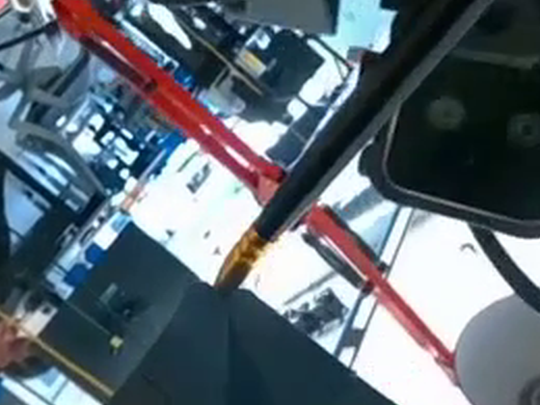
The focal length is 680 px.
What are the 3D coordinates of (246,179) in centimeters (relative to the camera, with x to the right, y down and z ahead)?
(-2.0, -1.7, 51.2)

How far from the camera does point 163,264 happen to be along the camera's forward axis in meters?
2.908

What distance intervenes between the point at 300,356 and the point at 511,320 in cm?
48.9

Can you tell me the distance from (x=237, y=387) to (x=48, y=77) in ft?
11.854

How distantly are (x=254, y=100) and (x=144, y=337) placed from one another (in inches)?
96.91

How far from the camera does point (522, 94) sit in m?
0.167

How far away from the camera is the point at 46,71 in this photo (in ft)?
11.330

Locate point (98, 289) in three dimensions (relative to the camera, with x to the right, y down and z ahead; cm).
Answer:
(-73.8, 37.4, 279.5)

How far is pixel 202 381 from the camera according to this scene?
0.072 metres

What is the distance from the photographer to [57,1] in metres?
0.471

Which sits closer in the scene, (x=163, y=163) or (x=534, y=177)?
(x=534, y=177)

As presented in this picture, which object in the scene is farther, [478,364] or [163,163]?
[163,163]

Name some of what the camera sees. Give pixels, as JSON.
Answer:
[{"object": "gold band", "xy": [256, 241]}, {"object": "paintbrush", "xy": [383, 82]}]

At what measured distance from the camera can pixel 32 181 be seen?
300.0cm

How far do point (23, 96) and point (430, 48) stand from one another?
11.690 ft

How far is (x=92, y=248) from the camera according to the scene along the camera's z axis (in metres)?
2.822

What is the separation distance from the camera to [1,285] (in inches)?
106.07
